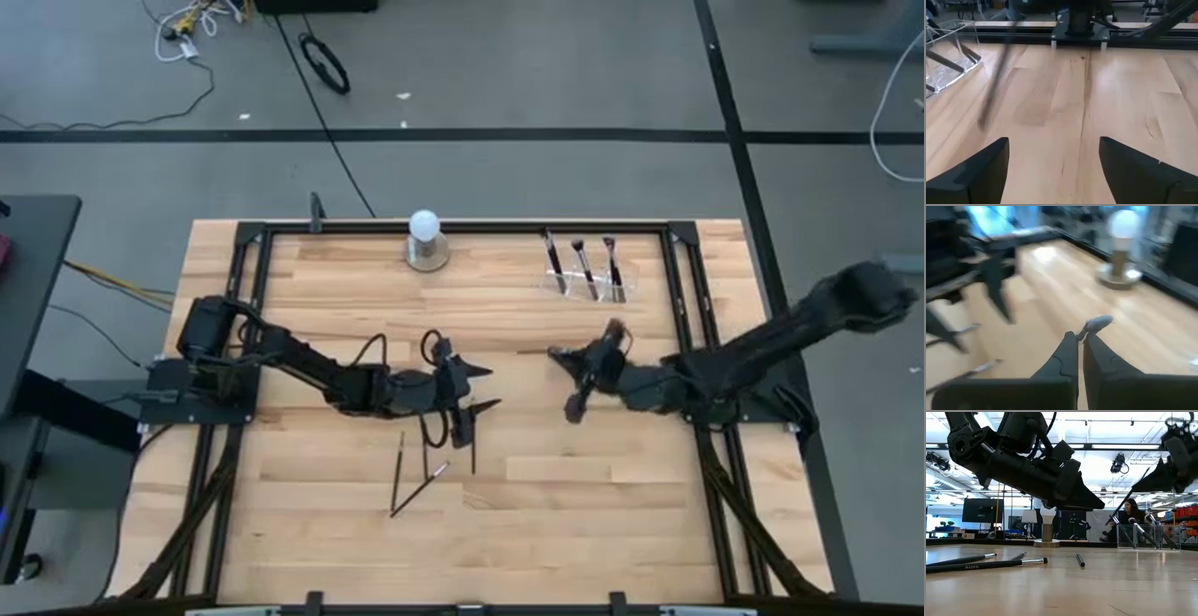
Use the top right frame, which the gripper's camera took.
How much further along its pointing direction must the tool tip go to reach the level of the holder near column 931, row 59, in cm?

Only counting the approach direction, the holder near column 931, row 59 is forward of the fingertip plane by 22.9 centimeters.

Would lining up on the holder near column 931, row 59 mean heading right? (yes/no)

no

